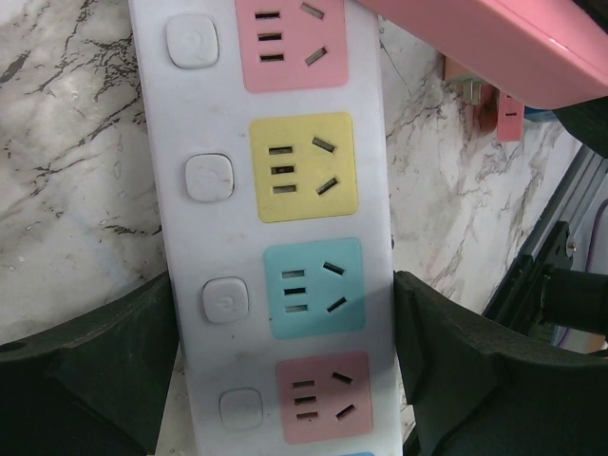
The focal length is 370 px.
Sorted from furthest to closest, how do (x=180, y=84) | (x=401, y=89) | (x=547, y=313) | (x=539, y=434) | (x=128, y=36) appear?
1. (x=547, y=313)
2. (x=401, y=89)
3. (x=128, y=36)
4. (x=180, y=84)
5. (x=539, y=434)

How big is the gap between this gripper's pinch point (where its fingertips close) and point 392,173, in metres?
0.122

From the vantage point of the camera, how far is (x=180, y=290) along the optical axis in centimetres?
12.2

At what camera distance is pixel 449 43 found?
0.112 meters

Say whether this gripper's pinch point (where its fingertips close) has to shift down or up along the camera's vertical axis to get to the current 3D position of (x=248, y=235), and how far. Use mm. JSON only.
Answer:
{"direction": "up", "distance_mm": 18}

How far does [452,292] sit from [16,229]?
0.930 feet

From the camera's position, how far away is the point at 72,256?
0.420ft

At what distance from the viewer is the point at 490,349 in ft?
0.246

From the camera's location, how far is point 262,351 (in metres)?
0.126

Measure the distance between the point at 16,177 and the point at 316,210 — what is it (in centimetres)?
9.6

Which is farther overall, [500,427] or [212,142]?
[212,142]

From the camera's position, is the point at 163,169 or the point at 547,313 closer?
the point at 163,169

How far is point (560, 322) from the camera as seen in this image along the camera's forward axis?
0.393m

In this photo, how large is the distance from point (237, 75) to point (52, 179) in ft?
0.233

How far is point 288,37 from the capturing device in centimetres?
11.2

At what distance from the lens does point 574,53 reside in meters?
0.098

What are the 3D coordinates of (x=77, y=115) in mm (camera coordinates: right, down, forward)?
(-78, -40, 125)

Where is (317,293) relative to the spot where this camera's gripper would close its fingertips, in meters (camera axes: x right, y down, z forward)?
(0.010, 0.001, -0.024)

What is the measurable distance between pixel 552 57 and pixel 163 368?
0.486ft

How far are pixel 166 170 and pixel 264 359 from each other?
7.0 centimetres

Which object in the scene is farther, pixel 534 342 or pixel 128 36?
pixel 128 36

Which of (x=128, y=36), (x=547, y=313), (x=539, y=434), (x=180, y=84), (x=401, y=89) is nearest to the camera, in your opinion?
(x=539, y=434)

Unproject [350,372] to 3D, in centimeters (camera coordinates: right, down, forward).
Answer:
(1.5, 4.9, 13.1)

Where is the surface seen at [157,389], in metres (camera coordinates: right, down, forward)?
(-0.047, 0.049, 0.116)

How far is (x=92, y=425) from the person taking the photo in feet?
0.265

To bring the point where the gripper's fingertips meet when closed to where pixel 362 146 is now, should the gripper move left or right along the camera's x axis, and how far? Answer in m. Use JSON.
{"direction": "right", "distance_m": 0.025}

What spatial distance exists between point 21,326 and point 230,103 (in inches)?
3.92
